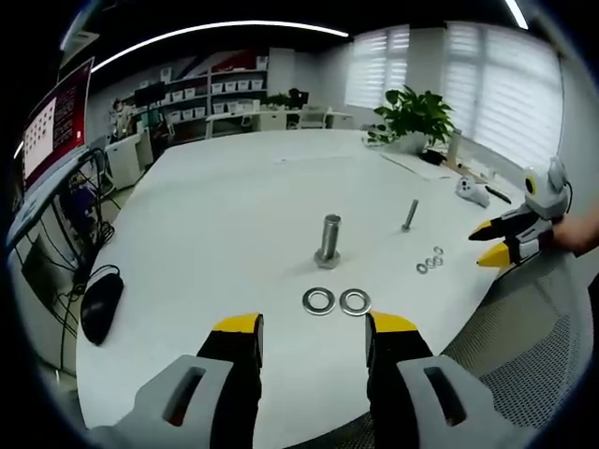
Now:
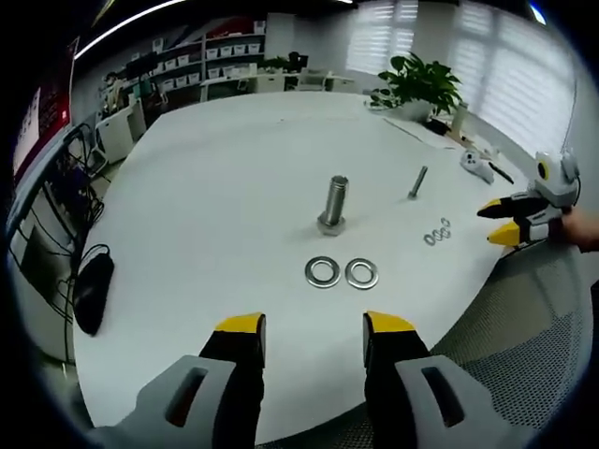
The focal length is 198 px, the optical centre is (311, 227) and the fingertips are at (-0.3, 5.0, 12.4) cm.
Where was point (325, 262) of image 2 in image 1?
[321, 292]
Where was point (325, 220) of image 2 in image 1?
[321, 255]
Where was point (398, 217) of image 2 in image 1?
[391, 249]
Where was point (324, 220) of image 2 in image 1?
[320, 255]
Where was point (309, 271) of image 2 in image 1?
[306, 301]
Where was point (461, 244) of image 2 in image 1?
[454, 270]
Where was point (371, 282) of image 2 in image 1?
[364, 310]
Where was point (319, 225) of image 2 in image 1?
[316, 260]
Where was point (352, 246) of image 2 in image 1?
[346, 278]
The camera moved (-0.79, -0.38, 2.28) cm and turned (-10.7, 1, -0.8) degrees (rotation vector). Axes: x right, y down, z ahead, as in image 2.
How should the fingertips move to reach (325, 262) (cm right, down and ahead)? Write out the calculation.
Match in image 1: (321, 292)
Lens distortion: small
Corrected for the turn = (321, 292) rotated by (10.7, -1, 0.8) degrees = (317, 253)
Disparity in y = 253 - 262 = -9 px, too small to triangulate
Depth by eye ≈ 20.7 cm
Right of the camera = (x - centre x) · depth / focal length = (325 - 311) · 20.7 / 198 = 1.5 cm
Down from the camera = (y - centre y) · depth / focal length = (262 - 227) · 20.7 / 198 = 3.7 cm
Offset = (right, down, depth) - fingertips = (1.5, 3.7, 20.7) - (-0.3, 5.0, 12.4) = (1.8, -1.3, 8.3) cm
Between the fingers? no
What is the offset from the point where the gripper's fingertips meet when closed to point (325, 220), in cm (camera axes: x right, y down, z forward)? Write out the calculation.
Match in image 1: (321, 255)
Lens distortion: small
Corrected for the turn = (321, 255) rotated by (10.7, -1, 0.8) degrees = (317, 218)
Disparity in x = 317 - 325 = -8 px, too small to triangulate
Depth by eye ≈ 22.7 cm
Right of the camera = (x - centre x) · depth / focal length = (325 - 311) · 22.7 / 198 = 1.6 cm
Down from the camera = (y - centre y) · depth / focal length = (220 - 227) · 22.7 / 198 = -0.8 cm
Offset = (right, down, depth) - fingertips = (1.6, -0.8, 22.7) - (-0.3, 5.0, 12.4) = (1.9, -5.8, 10.3) cm
Between the fingers? no
